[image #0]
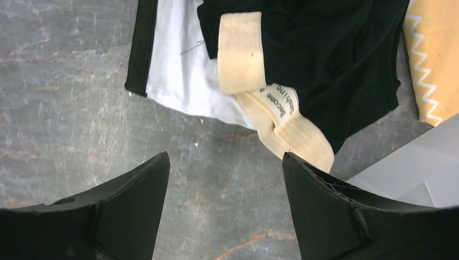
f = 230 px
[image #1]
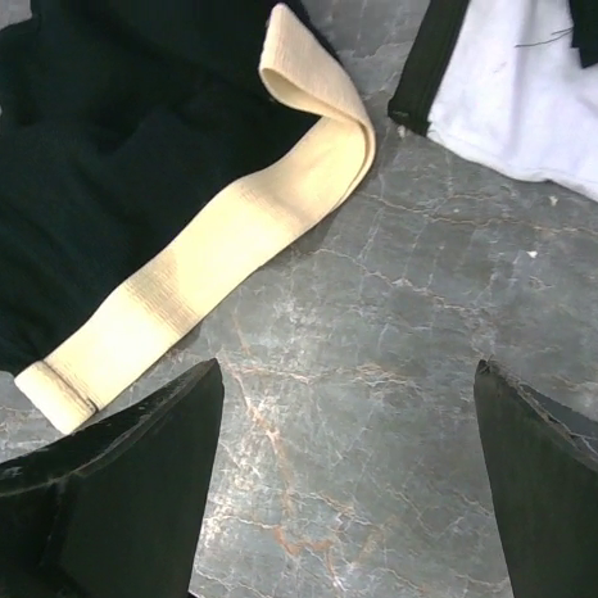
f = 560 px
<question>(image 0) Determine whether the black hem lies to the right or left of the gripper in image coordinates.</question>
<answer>Left</answer>
